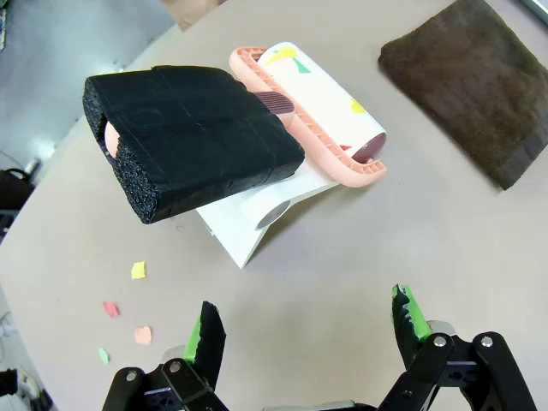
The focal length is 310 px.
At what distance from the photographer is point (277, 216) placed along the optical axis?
175 millimetres

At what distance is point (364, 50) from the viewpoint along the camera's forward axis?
0.25m

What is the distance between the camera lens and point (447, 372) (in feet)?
0.28

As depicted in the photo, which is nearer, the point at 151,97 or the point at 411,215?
the point at 151,97

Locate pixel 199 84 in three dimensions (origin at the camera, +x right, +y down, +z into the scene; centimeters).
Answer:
(-3.9, -6.5, 13.4)

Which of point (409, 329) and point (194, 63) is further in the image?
point (194, 63)

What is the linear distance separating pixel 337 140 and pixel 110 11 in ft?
4.25

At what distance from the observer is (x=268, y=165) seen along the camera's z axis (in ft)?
0.43

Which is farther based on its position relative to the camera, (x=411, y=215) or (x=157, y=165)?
(x=411, y=215)

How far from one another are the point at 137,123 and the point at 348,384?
232mm

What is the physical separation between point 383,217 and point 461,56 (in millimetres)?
172

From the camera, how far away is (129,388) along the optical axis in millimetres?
81

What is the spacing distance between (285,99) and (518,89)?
0.738 feet

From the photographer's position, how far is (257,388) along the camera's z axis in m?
0.23

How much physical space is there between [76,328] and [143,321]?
0.10 m

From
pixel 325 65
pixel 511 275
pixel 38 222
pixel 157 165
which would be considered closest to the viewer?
pixel 157 165

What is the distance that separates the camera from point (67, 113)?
1.09 metres

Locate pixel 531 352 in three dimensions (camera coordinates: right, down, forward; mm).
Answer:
(226, 118, 194)

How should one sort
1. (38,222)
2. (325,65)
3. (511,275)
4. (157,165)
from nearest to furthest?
(157,165) < (511,275) < (325,65) < (38,222)

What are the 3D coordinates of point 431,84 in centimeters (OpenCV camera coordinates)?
(12.9, -11.7, 22.4)

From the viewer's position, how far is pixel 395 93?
241mm

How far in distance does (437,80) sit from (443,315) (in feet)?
0.65

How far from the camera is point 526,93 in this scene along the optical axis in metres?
0.20
